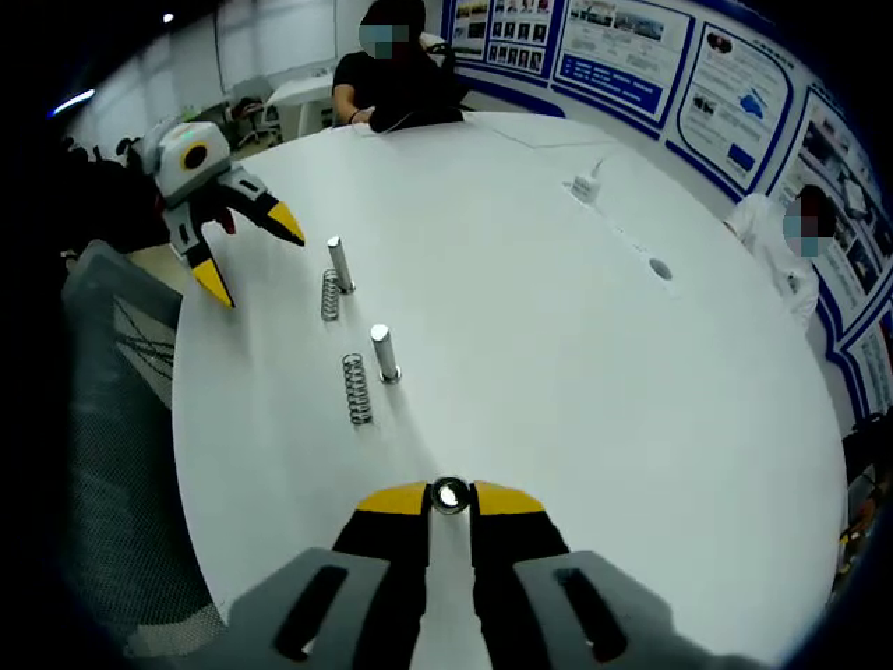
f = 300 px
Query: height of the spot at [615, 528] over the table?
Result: Its height is 0.0 cm.
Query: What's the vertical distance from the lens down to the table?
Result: It's 20.2 cm up.
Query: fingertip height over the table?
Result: I'd estimate 6.4 cm.
